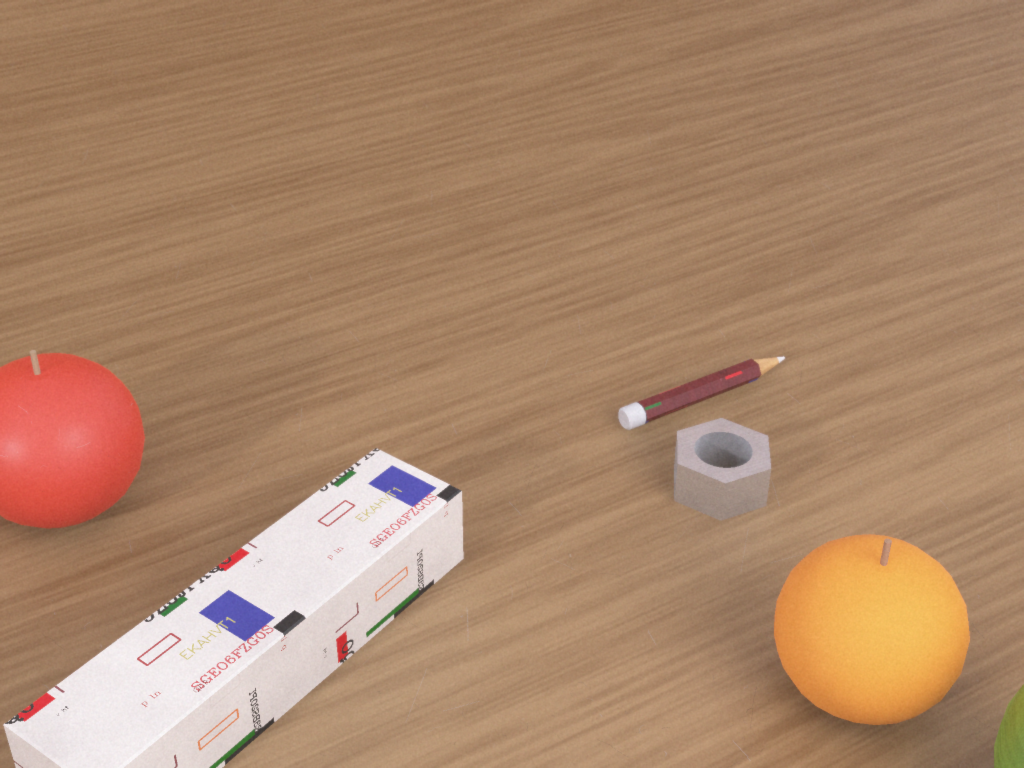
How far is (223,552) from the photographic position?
1.963 feet

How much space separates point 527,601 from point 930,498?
182mm

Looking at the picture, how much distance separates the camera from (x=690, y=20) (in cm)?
105.3

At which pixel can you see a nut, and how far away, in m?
(718, 483), 0.605 m

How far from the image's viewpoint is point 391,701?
53.4 centimetres

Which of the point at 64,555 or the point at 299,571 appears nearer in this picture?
the point at 299,571

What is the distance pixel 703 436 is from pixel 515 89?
1.311ft

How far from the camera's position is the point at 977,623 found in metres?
0.567

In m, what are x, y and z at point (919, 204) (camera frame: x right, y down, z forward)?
(0.230, -0.101, 0.836)

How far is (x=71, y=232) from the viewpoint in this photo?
0.806 metres

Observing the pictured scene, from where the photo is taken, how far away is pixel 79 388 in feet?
1.908

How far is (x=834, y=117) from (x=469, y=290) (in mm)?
303

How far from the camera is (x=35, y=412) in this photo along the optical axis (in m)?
0.570

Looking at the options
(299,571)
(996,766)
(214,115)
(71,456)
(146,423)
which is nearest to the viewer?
(996,766)

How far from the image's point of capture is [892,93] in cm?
95.6

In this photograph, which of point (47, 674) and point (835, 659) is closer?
point (835, 659)

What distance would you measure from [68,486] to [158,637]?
0.315ft

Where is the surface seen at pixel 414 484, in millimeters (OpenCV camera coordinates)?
(-38, 39, 576)
